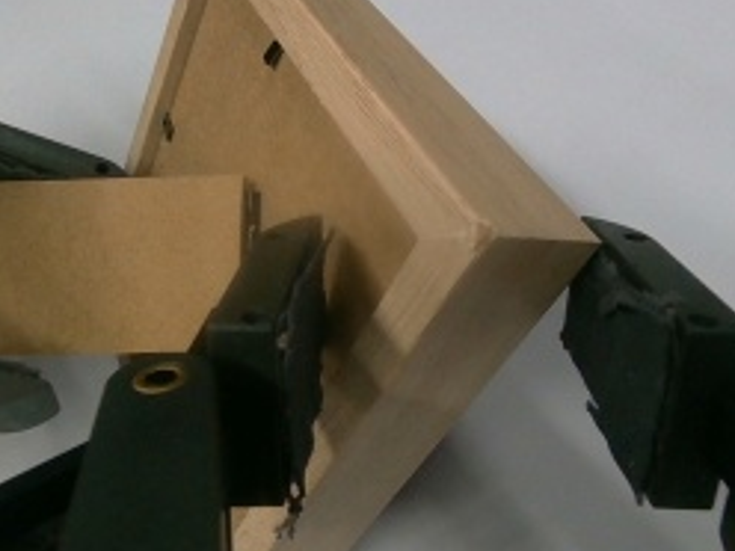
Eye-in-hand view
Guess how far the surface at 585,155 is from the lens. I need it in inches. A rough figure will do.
8 inches.
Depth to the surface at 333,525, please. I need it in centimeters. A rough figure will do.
10 centimeters.
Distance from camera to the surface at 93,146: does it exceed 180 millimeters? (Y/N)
Y.
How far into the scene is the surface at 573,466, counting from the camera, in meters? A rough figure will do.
0.15 meters.
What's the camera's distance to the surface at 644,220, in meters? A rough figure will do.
0.18 meters.
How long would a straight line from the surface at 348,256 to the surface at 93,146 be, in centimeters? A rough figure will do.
22 centimeters.
